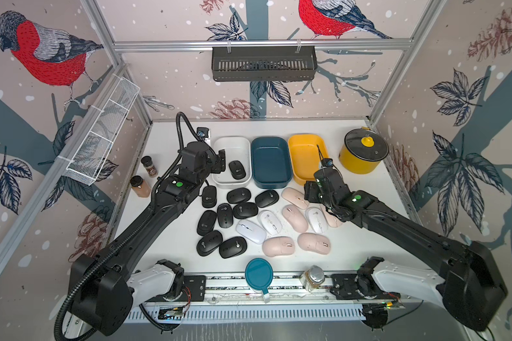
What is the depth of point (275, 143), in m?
1.066
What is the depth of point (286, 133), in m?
1.222
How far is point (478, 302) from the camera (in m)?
0.397
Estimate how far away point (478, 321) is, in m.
0.397
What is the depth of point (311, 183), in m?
0.753
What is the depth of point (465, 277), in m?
0.397
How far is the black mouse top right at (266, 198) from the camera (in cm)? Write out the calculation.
Endpoints: (254, 202), (279, 194)
Physical size ≈ 10.1 cm
Size in pixels = √((279 − 254)² + (202 − 194)²) = 26 px
Focal length ≈ 240 px
Depth = focal length × physical size ÷ size in pixels = 240 × 10.1 ÷ 26 = 93.2 cm
